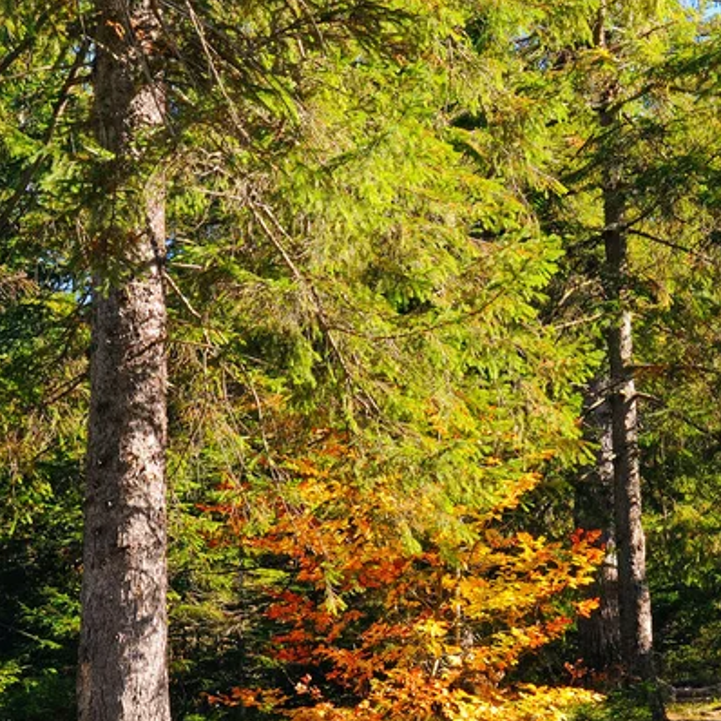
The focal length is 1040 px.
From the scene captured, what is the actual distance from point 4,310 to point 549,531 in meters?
8.12

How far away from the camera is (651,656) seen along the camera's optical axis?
42.2 feet

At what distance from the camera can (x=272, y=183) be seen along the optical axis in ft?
23.5

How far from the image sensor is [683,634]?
64.4ft

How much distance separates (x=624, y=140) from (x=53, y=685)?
984 cm

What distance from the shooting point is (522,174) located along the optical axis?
11.2m

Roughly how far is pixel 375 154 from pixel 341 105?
103 centimetres

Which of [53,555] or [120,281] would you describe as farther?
[53,555]

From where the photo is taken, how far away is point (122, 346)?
297 inches

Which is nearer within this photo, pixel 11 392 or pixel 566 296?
pixel 11 392

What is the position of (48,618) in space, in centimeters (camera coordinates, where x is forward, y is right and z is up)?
(1317, -394, -326)

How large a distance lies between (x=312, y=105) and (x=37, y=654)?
1129cm

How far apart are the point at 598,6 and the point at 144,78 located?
24.2ft

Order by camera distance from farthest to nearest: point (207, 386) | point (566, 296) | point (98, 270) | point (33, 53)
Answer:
point (566, 296)
point (33, 53)
point (207, 386)
point (98, 270)

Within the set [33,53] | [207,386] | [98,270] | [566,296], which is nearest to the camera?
[98,270]

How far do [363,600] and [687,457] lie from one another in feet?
17.0

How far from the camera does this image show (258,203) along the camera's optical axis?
716 cm

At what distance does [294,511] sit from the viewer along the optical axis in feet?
27.2

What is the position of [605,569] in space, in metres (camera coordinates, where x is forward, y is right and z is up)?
(14.34, 3.43, -2.92)

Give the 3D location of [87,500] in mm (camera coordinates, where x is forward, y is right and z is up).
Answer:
(7347, -1916, -989)

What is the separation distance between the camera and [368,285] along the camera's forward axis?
8.50 meters

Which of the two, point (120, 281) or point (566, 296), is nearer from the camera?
point (120, 281)

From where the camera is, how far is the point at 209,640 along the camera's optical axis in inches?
589
